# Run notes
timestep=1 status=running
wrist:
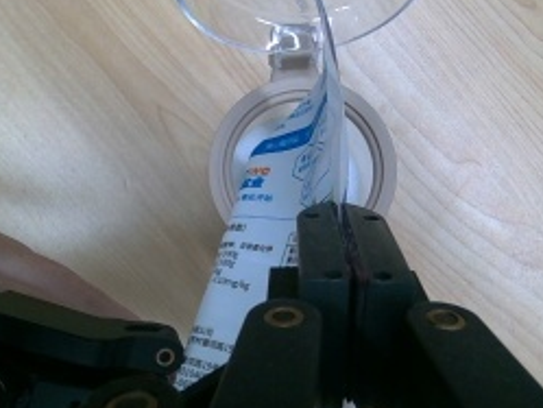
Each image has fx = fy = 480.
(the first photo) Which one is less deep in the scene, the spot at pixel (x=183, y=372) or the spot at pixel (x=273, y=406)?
The spot at pixel (x=273, y=406)
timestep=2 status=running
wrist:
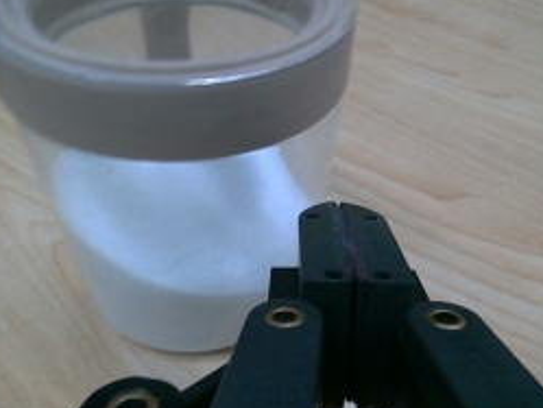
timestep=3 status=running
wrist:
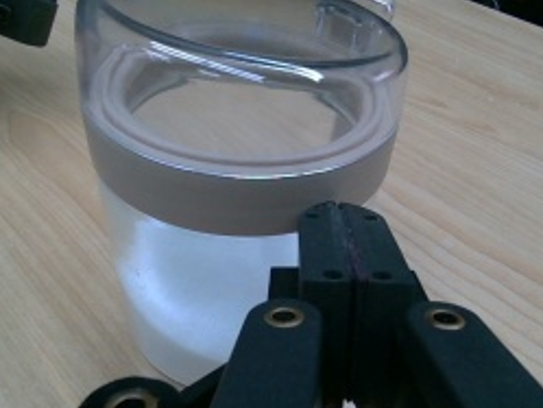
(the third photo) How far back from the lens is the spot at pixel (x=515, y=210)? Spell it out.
Nine inches
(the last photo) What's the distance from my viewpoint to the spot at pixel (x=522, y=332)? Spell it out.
Seven inches
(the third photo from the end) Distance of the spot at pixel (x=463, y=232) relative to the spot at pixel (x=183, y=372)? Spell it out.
Eight inches
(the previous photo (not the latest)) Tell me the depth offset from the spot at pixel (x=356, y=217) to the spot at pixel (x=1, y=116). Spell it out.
Five inches
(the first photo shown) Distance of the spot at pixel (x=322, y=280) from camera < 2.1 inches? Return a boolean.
False
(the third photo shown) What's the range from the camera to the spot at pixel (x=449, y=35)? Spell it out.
Sixteen inches
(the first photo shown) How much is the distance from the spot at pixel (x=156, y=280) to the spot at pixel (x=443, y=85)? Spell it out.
Eight inches
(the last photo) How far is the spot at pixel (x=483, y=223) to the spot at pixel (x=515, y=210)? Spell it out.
One inch
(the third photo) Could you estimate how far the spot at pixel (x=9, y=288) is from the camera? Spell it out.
Seven inches
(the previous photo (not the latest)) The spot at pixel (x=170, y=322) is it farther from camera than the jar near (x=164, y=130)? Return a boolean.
True
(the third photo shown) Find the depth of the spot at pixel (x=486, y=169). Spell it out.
Ten inches
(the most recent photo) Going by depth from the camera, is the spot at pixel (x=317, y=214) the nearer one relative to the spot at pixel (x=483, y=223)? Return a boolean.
True
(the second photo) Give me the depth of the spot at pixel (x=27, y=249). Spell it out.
Seven inches
